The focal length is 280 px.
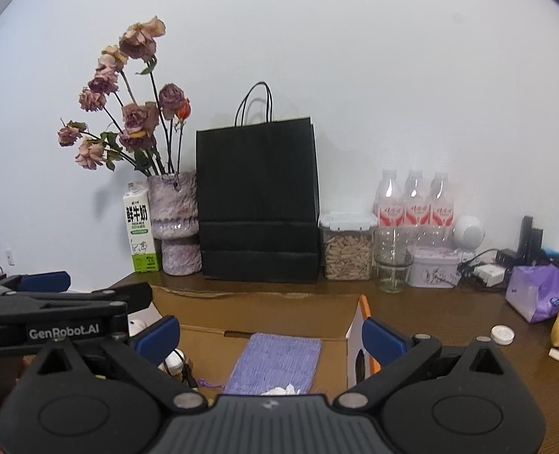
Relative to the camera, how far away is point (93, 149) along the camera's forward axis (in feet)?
1.649

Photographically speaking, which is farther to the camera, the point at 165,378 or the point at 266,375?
the point at 266,375

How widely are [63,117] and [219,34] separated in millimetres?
666

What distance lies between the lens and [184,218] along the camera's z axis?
1.993 ft

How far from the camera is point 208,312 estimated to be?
1.276 feet

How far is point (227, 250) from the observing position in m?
0.595

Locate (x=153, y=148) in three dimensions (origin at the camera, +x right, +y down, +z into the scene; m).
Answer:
(-0.265, -0.172, 0.537)

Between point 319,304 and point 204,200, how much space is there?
354mm

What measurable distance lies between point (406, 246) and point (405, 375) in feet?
1.708

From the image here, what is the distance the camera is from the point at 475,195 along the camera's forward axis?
1.839 ft

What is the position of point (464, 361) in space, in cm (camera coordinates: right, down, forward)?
(5.7, 3.9, 6.5)

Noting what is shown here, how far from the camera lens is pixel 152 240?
661 mm

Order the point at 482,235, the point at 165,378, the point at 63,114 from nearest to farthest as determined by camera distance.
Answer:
1. the point at 165,378
2. the point at 482,235
3. the point at 63,114

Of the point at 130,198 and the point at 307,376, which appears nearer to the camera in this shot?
the point at 307,376

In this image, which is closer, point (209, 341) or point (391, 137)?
point (209, 341)

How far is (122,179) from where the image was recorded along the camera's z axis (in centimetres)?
74.9

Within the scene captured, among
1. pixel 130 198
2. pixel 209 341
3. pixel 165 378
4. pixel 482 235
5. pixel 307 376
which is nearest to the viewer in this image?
pixel 165 378

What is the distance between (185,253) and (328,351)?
0.426m

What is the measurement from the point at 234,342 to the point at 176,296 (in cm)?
11.2

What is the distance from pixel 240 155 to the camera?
55.7 cm

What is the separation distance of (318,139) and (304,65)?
0.189m

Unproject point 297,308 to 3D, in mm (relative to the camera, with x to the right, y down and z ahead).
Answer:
(25, 107, 360)

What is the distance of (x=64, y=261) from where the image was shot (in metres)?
0.891
